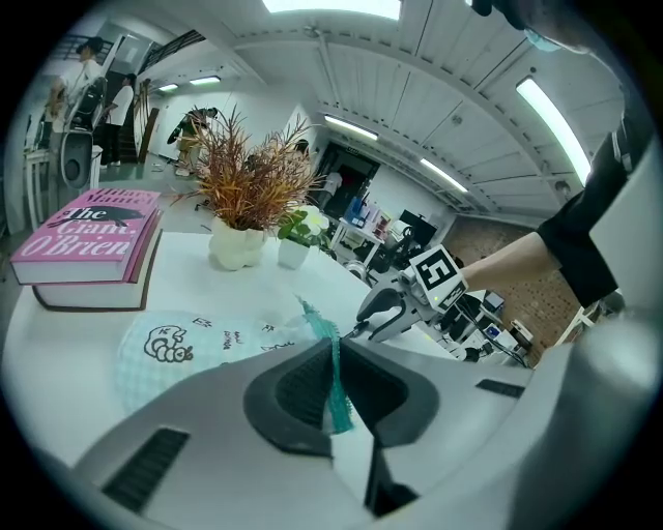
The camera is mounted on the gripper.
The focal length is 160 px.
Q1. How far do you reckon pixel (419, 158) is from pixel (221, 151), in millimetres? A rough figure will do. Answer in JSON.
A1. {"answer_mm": 4192}

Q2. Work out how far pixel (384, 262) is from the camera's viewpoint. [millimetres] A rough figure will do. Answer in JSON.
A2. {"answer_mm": 2181}

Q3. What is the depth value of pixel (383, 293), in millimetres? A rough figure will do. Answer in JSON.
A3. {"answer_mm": 288}

